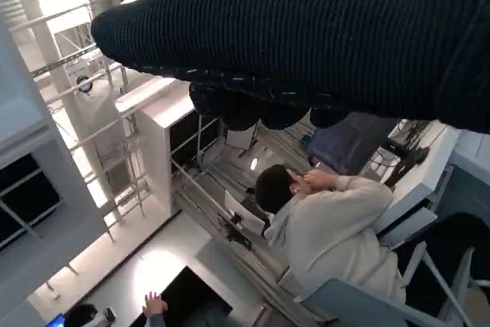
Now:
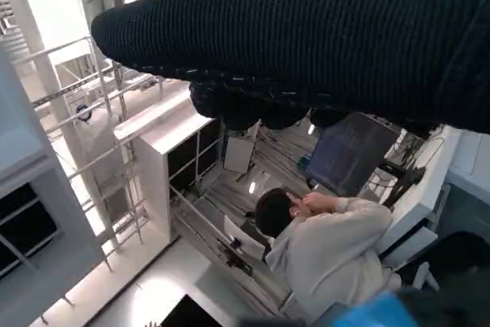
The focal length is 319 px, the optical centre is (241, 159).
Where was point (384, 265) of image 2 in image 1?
[382, 244]
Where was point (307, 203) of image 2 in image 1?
[308, 181]
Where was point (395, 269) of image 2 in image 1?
[392, 248]
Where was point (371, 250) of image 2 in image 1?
[369, 229]
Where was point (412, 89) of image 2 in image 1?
on the gripper
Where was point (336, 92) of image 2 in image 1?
on the gripper
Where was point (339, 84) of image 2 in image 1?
on the gripper
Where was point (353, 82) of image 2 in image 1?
on the gripper
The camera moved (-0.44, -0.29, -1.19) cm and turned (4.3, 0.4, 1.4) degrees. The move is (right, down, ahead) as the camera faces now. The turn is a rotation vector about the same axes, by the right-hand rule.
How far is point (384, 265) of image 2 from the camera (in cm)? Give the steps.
In image 1: (382, 244)
Lens distortion: small
Without the rotation = (382, 244) rotated by (-4.3, -0.4, -1.4) degrees = (385, 266)
Shift in x = 385 − 384 = 1 px, too small to triangulate
Estimated depth ≈ 117.2 cm
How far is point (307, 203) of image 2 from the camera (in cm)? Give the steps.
In image 1: (308, 181)
Lens distortion: small
Without the rotation = (308, 181) rotated by (-4.3, -0.4, -1.4) degrees = (307, 204)
Shift in y = 204 − 203 = 1 px, too small to triangulate
Estimated depth ≈ 137.8 cm
